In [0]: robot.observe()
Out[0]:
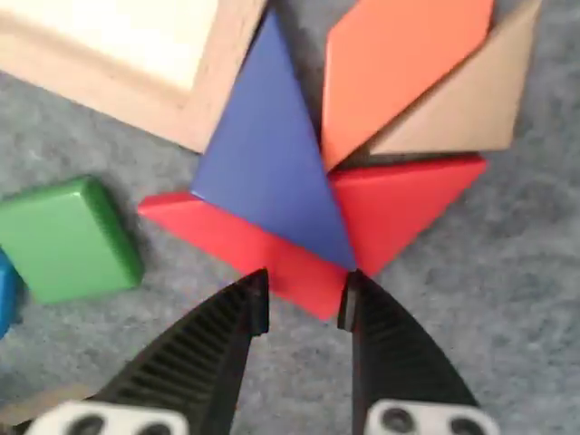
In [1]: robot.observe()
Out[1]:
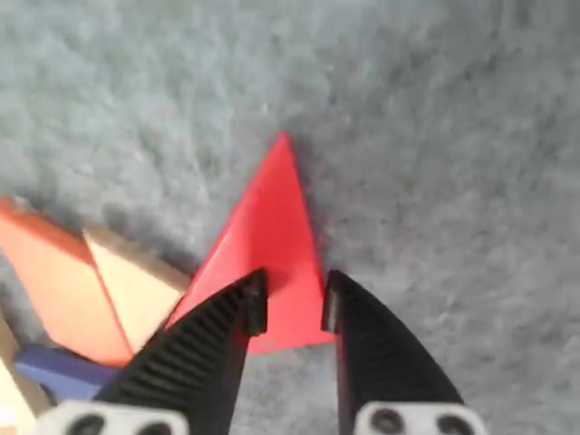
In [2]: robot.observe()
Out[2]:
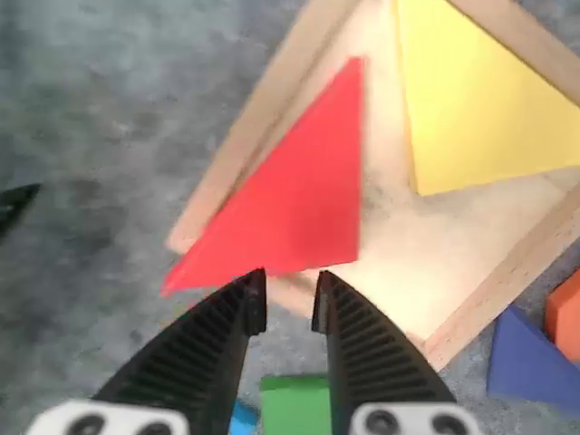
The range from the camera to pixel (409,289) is 169 mm.
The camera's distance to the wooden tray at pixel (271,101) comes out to 136 mm.
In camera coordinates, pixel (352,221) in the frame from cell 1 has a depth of 123 mm.
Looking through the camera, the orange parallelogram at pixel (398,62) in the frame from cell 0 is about 99 mm away.
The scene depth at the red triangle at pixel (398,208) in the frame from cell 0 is 116 mm.
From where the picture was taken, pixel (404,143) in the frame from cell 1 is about 113 mm away.
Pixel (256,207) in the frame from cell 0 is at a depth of 114 mm.
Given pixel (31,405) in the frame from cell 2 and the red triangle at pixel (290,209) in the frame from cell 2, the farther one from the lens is pixel (31,405) in the frame from cell 2.
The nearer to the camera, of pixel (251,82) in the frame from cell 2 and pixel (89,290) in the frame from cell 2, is pixel (251,82) in the frame from cell 2.
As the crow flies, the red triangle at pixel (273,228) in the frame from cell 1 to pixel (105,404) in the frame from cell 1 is 62 mm.
